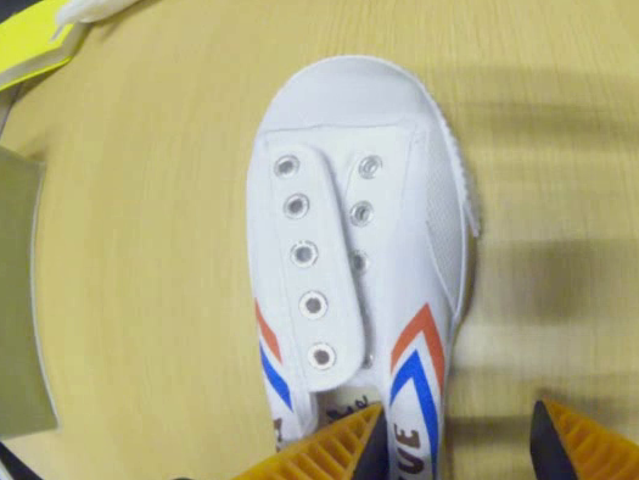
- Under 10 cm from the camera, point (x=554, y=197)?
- nope
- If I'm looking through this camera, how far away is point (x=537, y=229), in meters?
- 0.147 m
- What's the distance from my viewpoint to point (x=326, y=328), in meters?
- 0.133 m
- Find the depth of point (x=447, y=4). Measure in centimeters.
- 19.7 cm
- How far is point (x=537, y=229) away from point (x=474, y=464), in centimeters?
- 12.2 cm
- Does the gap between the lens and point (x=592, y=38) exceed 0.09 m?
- yep
